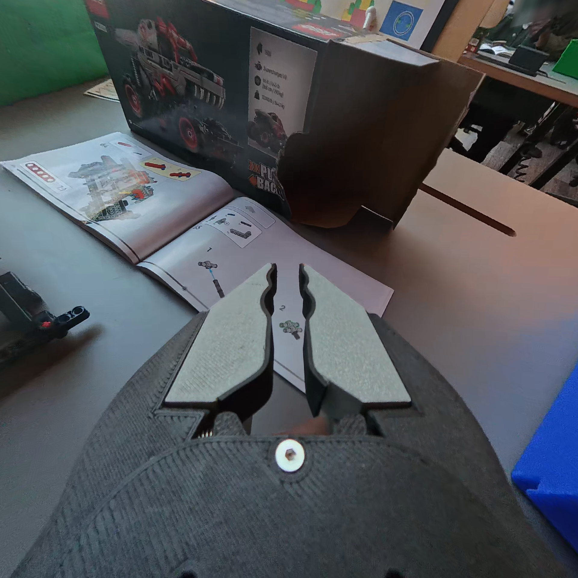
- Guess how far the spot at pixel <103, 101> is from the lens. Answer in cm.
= 35.2
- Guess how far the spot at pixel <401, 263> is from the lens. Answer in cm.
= 25.3
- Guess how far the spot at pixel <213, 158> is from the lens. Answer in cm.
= 26.7
